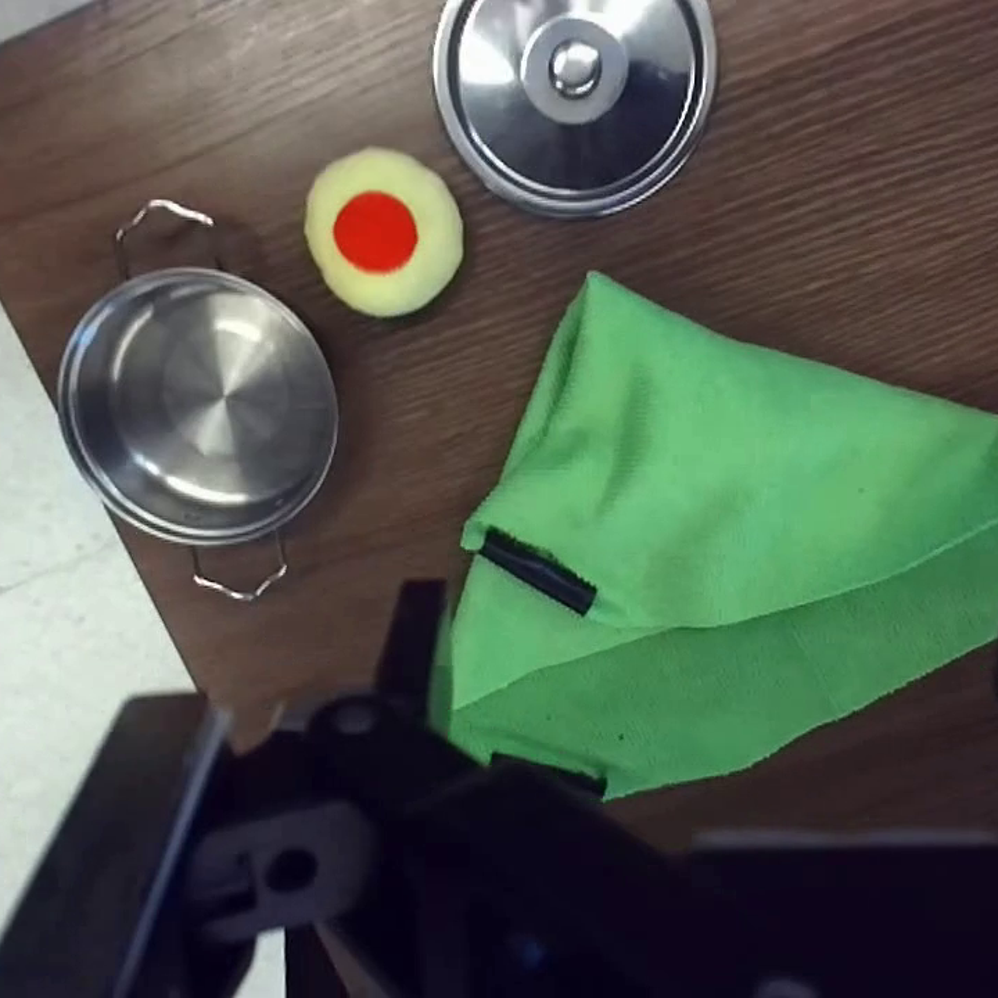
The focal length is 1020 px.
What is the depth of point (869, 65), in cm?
34.6
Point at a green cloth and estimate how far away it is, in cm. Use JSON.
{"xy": [781, 499], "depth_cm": 35.9}
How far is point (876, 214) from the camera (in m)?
0.358
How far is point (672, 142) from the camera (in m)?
0.350
